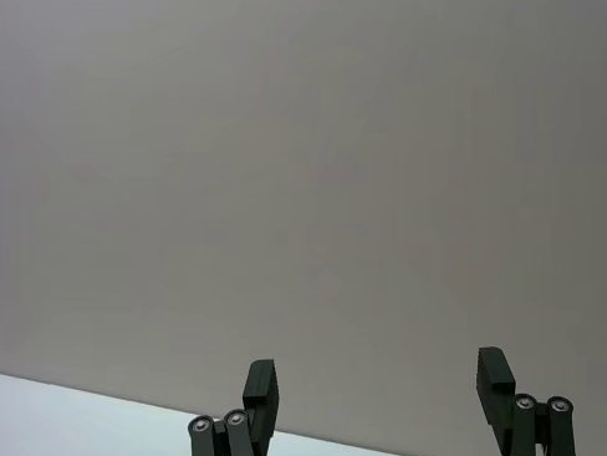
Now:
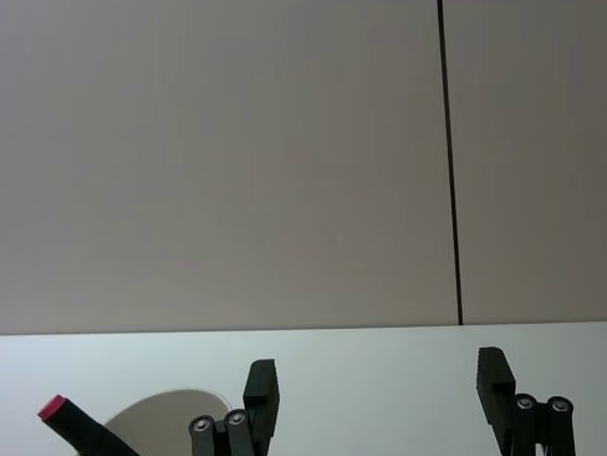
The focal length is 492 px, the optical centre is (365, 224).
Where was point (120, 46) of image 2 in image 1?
[308, 109]
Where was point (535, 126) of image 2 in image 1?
out of view
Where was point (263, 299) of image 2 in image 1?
[416, 419]
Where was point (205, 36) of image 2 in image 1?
[407, 104]
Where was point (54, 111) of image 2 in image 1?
[225, 172]
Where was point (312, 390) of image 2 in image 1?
out of view
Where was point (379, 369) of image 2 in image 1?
out of view
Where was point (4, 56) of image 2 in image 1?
[189, 112]
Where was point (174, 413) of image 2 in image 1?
out of view
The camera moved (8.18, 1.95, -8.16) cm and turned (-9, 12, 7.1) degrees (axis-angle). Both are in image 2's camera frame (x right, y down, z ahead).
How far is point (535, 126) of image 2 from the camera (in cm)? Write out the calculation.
Match in image 1: out of view, so can't triangulate
Depth ≈ 42.3 cm
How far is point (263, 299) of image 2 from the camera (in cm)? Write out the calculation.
Match in image 1: (416, 419)
Lens distortion: small
Without the rotation = (416, 419) rotated by (9, -12, -7.1) degrees = (331, 332)
Shift in x = 331 - 263 = 68 px
Pixels from centre = 331 - 365 = -34 px
Depth = (focal length * move right - pixels from centre * move ahead) / shift = (492 * 8.18 - (-34) * (-8.16)) / 68 = (4024.56 - 277.44) / 68 = 3747.12 / 68 = 55.1 cm
